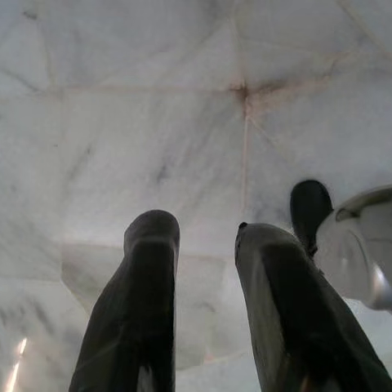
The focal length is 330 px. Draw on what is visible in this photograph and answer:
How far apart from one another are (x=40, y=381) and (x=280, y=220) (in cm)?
68.5

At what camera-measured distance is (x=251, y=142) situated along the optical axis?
2.121ft

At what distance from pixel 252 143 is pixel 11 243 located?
590 mm

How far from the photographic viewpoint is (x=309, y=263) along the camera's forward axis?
0.08 m

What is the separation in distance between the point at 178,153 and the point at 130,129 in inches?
4.42

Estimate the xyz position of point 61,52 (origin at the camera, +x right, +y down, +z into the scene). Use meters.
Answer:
(-0.286, -0.305, 0.688)

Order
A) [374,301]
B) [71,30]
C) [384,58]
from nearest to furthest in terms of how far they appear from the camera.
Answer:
[374,301] → [384,58] → [71,30]

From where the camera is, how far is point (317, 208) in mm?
603

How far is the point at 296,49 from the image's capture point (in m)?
0.62

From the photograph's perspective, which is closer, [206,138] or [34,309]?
[206,138]

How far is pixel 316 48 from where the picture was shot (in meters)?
0.62

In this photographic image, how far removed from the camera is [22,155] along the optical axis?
72.5 cm

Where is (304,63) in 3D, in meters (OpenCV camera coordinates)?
(0.200, -0.244, 0.622)

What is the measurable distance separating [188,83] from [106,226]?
344 mm

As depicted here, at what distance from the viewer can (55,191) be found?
28.33 inches

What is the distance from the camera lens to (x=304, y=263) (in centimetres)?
7.6

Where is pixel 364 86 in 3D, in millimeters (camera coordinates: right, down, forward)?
(305, -199, 613)

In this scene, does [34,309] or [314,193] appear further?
[34,309]

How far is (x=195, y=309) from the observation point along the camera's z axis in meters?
0.70

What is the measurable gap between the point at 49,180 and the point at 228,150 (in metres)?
0.40

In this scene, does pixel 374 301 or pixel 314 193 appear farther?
pixel 314 193

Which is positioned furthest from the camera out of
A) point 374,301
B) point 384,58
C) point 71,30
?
point 71,30

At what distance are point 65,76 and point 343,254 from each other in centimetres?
65.0
